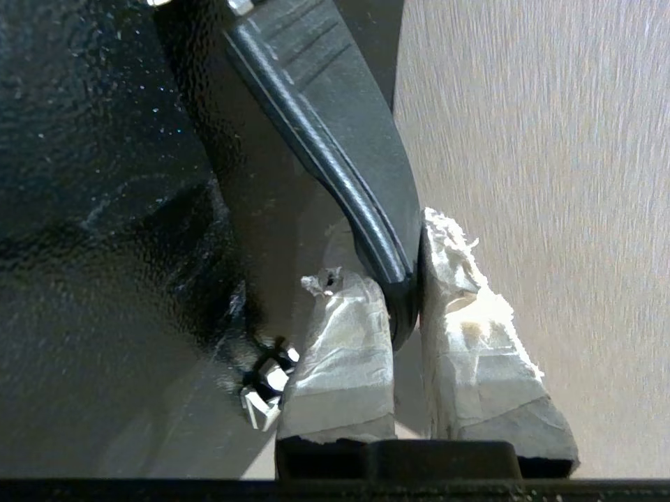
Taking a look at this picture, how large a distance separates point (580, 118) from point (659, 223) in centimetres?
6.4

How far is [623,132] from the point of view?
17.7 centimetres

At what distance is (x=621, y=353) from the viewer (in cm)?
26.4

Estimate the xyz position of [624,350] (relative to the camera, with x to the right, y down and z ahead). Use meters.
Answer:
(0.175, 0.060, 0.261)

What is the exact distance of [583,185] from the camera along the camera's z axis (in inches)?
7.93

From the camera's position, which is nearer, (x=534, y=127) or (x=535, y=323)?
(x=534, y=127)

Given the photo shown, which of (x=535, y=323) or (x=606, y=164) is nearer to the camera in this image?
(x=606, y=164)

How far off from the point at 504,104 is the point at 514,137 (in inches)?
0.66

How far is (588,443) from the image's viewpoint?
349 mm

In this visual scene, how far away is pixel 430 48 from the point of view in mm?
193

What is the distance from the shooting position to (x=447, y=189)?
0.793ft

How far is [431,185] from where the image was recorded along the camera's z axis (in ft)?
0.804

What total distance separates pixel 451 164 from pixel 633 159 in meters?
0.081

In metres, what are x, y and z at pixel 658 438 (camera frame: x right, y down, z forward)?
(0.231, 0.135, 0.305)

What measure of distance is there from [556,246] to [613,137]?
6.9cm

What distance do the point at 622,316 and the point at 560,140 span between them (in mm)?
118

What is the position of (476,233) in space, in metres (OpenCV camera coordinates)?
(0.081, -0.010, 0.253)

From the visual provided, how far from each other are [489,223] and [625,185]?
0.069 metres

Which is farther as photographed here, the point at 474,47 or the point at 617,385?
the point at 617,385

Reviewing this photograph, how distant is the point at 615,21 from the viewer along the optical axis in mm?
153

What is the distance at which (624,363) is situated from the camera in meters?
0.269
